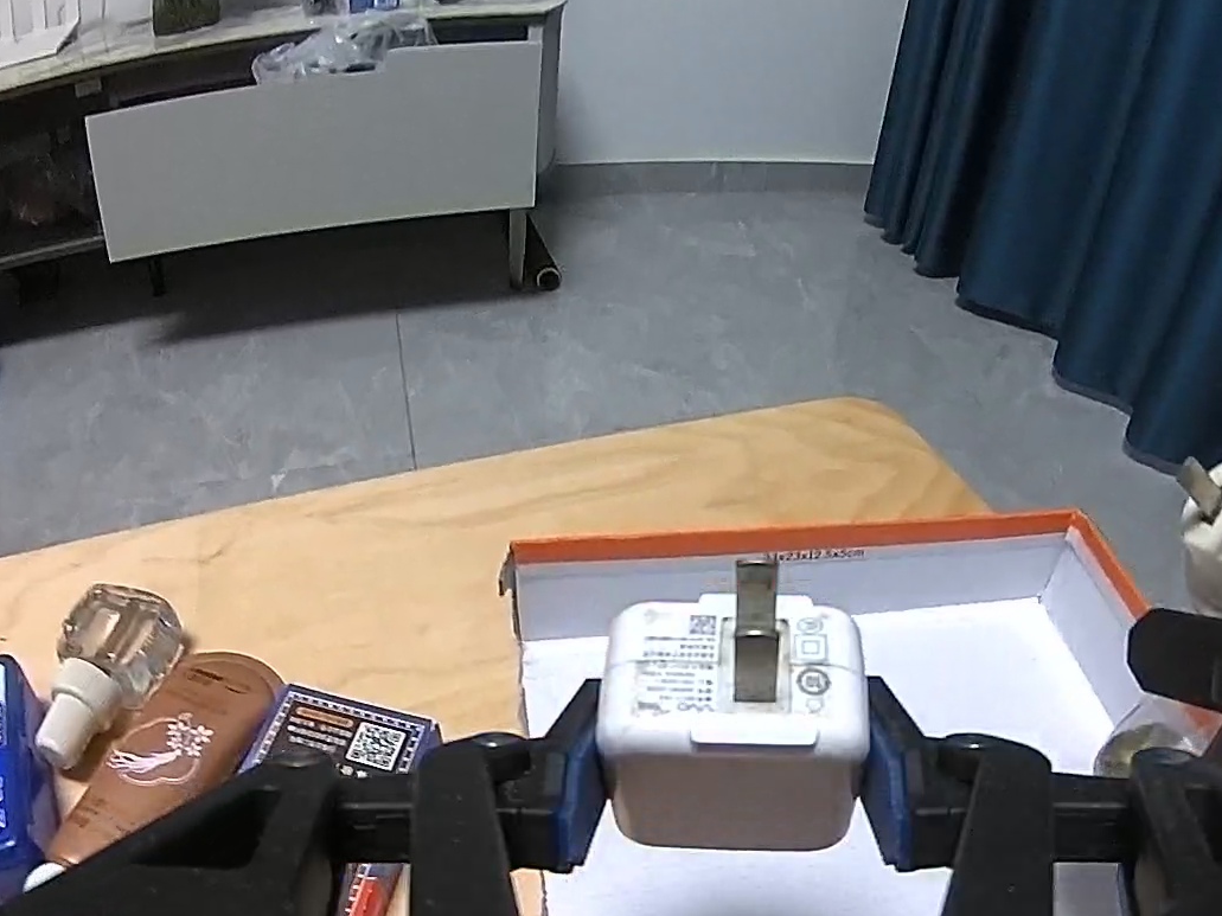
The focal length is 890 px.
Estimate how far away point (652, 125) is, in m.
1.587
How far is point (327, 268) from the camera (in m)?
1.295
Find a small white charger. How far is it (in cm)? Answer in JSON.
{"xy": [734, 702], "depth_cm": 12.1}
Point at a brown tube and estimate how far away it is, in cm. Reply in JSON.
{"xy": [193, 728], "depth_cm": 24.5}
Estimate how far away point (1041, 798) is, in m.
0.085
